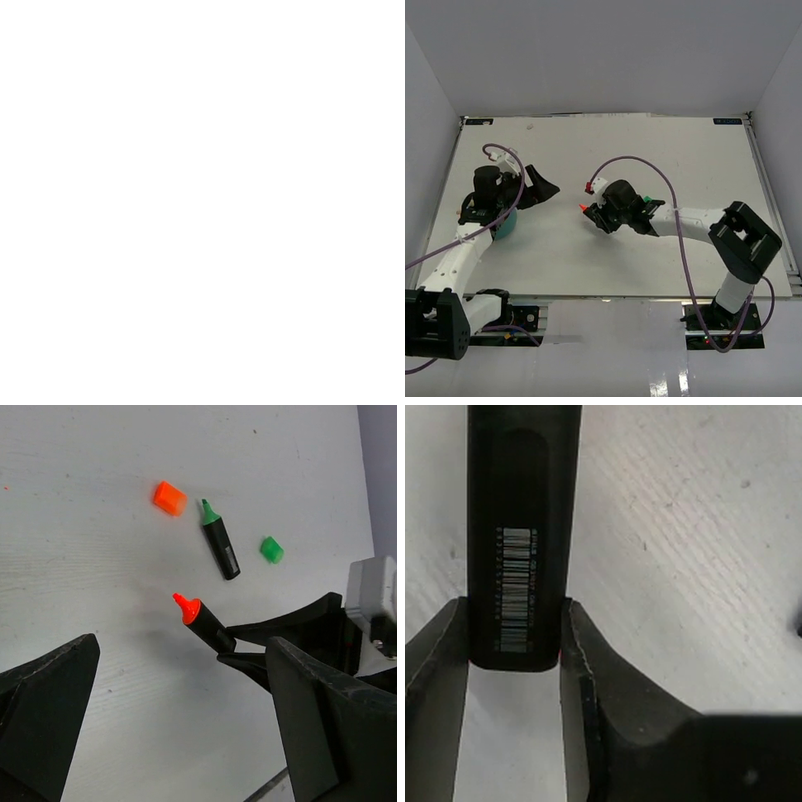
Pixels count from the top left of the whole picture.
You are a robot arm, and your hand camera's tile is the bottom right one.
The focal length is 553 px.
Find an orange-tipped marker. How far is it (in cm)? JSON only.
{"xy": [525, 519], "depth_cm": 13.1}
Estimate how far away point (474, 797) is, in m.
0.194
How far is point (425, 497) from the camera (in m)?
0.187
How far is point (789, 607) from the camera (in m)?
0.182
